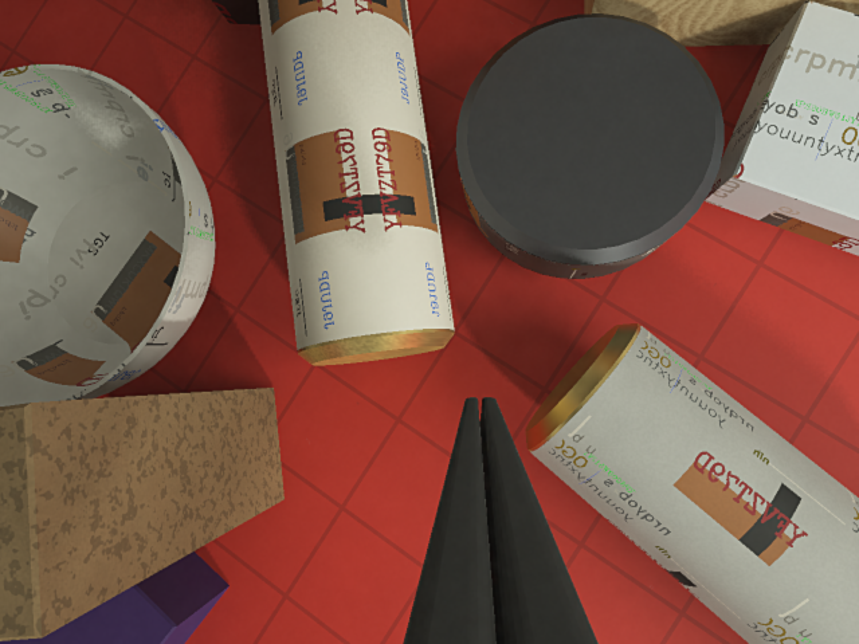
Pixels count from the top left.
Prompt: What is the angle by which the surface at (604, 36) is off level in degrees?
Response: 0°

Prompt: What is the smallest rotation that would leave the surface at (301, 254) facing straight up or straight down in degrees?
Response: 37°

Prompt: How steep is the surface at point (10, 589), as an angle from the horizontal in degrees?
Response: 0°

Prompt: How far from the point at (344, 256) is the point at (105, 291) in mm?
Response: 126mm

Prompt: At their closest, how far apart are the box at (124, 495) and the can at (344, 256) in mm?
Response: 25mm

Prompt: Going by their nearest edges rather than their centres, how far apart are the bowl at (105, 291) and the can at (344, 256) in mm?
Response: 25mm

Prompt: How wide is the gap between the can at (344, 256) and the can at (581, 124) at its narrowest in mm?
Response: 10mm

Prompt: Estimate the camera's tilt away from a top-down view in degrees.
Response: 9°

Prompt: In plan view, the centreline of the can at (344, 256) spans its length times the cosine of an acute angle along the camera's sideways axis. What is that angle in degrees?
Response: 82°

